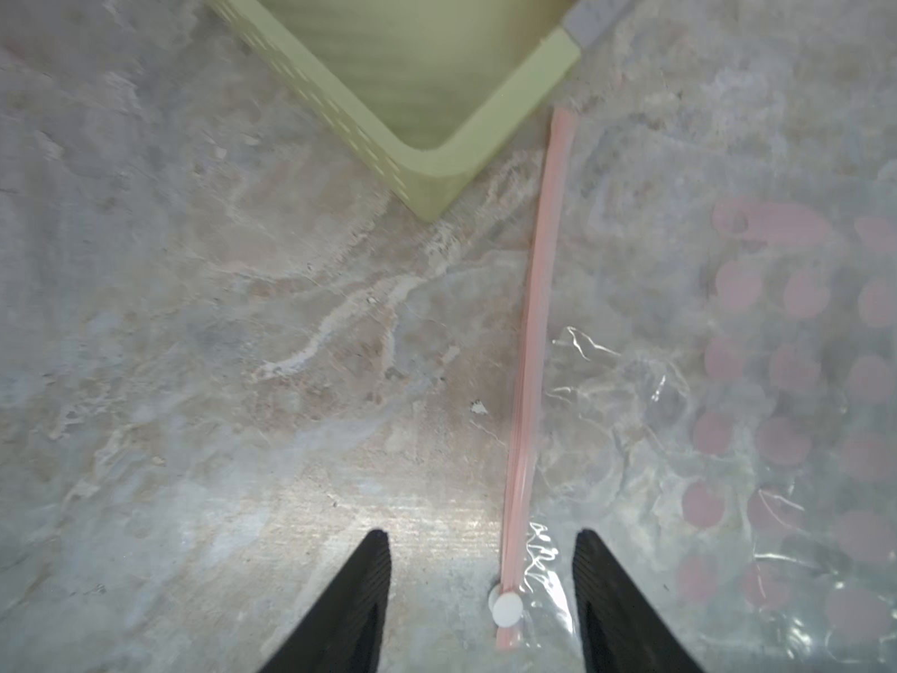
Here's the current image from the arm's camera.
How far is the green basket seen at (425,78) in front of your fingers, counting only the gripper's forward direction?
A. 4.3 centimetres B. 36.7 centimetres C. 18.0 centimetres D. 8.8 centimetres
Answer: C.
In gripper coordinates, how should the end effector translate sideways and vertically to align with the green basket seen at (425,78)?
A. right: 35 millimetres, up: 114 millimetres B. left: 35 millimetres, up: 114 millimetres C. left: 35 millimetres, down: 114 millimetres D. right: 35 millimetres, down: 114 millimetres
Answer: B.
